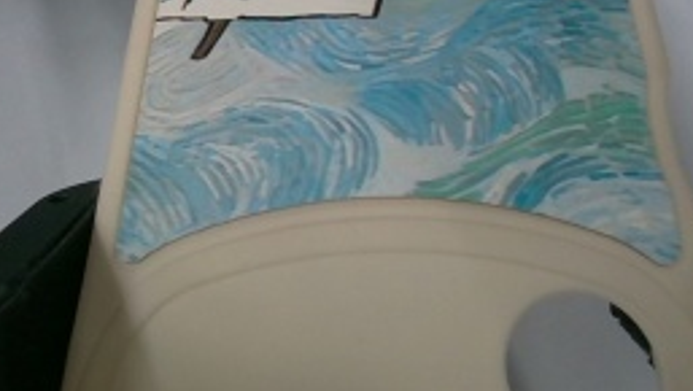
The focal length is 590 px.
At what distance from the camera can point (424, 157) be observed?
7.0cm

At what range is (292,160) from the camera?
70 mm

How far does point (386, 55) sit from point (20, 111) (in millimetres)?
157

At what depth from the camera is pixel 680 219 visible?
6.9cm

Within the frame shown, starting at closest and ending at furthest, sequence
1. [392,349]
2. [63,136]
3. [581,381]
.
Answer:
1. [392,349]
2. [581,381]
3. [63,136]

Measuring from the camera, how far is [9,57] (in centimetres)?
19.2

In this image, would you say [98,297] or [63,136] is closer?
[98,297]

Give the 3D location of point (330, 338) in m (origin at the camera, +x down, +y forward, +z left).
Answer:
(0.015, 0.064, 0.002)

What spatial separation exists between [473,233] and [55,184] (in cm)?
15.0

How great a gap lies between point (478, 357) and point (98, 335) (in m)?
0.042

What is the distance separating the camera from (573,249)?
6.7 centimetres

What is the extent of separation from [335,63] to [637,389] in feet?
0.367

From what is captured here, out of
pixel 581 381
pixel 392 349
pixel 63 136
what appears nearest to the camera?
pixel 392 349

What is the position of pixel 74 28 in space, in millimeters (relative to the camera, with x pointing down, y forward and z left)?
(-57, 193, 94)

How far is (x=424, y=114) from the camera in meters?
0.072

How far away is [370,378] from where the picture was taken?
0.206 ft

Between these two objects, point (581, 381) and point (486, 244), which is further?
point (581, 381)

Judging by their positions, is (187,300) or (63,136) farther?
(63,136)

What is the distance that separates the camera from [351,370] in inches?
2.48

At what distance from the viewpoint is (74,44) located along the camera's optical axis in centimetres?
19.1

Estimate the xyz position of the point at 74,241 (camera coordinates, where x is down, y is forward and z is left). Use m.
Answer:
(0.005, 0.067, 0.032)

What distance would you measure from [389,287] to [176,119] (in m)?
0.034
